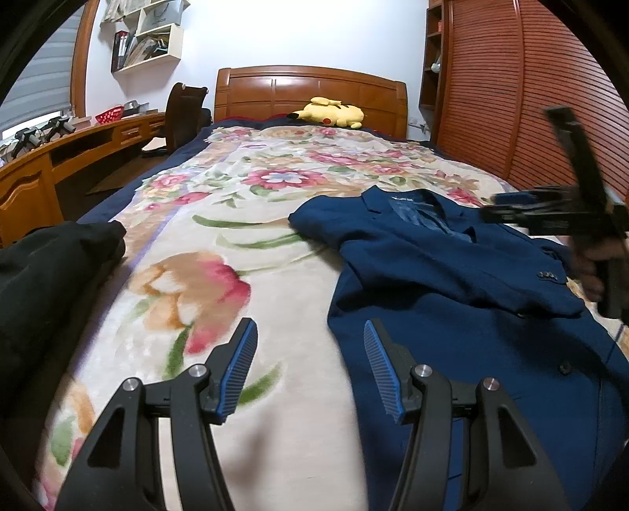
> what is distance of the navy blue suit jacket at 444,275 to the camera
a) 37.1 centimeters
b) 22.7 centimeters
b
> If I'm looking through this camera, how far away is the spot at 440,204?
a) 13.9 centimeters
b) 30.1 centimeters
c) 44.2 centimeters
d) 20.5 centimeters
c
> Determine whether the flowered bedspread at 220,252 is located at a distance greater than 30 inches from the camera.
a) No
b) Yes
a
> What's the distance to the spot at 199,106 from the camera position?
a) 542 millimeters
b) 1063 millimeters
b
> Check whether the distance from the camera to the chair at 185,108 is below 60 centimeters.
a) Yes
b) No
b
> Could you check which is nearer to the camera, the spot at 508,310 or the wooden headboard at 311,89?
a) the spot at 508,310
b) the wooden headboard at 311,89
a
